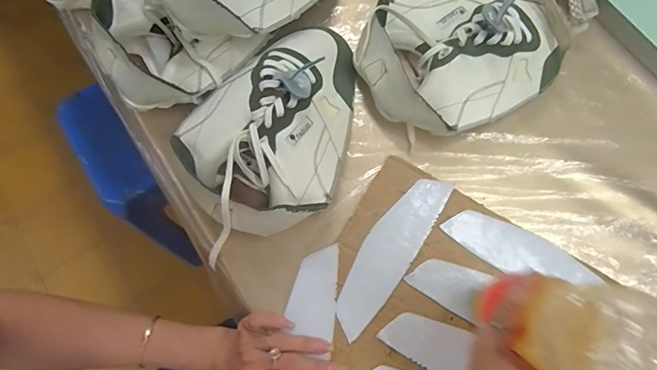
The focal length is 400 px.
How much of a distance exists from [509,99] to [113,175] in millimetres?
661

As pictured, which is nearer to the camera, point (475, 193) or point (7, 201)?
point (475, 193)

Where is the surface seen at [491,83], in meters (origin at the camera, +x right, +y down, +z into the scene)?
(0.174, -0.108, 0.415)

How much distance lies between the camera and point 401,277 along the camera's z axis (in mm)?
399

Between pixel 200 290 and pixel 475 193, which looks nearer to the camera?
pixel 475 193

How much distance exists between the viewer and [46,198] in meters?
1.21

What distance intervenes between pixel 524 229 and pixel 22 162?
4.388ft

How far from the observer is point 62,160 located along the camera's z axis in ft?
3.92

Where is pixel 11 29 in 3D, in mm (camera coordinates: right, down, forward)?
(-953, -471, 1263)

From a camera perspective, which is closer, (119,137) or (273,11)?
(273,11)

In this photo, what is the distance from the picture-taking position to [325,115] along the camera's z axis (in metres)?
0.42

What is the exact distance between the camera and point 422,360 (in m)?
0.38

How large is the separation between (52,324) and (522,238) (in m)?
0.45

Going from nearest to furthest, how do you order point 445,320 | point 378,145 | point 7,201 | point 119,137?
point 445,320 → point 378,145 → point 119,137 → point 7,201

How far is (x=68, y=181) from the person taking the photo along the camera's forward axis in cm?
120.5

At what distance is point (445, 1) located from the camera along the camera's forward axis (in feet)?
1.45

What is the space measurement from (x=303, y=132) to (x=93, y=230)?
3.425 ft

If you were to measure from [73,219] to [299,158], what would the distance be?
1.08 meters

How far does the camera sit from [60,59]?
47.63 inches

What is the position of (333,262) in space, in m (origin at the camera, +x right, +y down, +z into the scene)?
(0.006, 0.077, 0.407)

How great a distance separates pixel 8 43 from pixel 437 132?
55.26 inches

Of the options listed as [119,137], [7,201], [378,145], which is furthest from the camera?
[7,201]

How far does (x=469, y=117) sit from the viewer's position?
1.350ft
